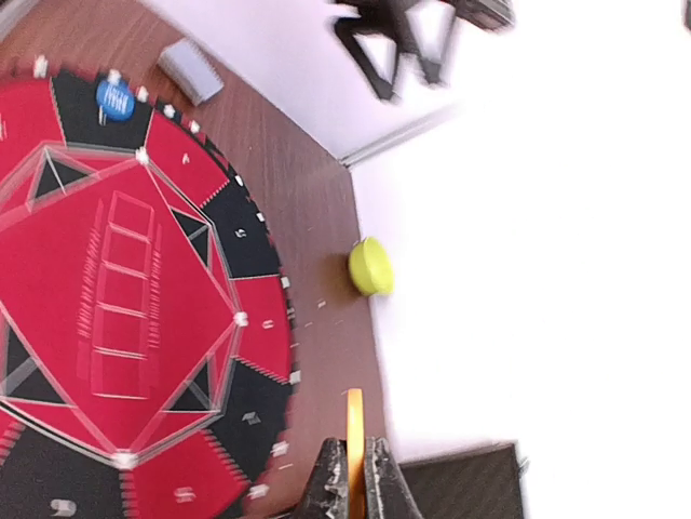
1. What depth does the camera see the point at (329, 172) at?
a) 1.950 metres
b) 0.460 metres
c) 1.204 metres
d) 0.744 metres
d
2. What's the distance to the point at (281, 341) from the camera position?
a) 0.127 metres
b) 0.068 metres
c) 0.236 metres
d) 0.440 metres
d
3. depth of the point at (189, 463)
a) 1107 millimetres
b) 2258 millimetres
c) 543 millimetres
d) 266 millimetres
d
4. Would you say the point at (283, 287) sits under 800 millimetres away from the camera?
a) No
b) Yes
b
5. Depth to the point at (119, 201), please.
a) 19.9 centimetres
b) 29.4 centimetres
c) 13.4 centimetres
b
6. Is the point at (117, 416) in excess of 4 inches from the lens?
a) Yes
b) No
a
